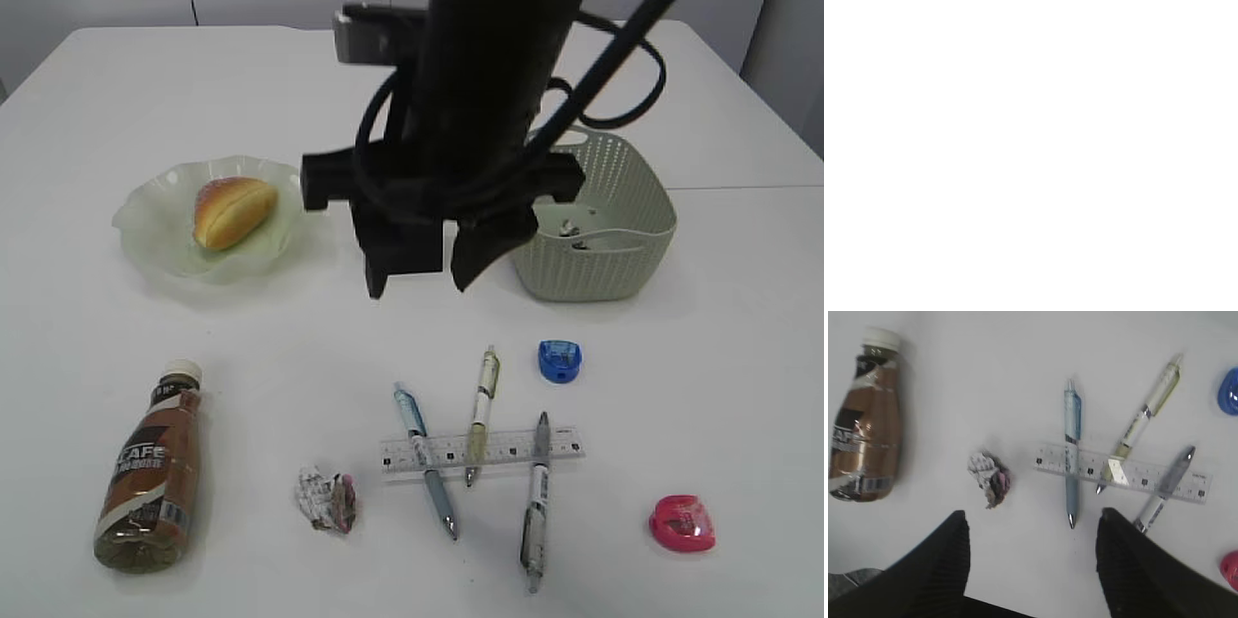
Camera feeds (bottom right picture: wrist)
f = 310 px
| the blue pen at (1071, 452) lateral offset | right 4 centimetres |
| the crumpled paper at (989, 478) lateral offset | left 4 centimetres |
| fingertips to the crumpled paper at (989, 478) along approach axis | 16 centimetres |
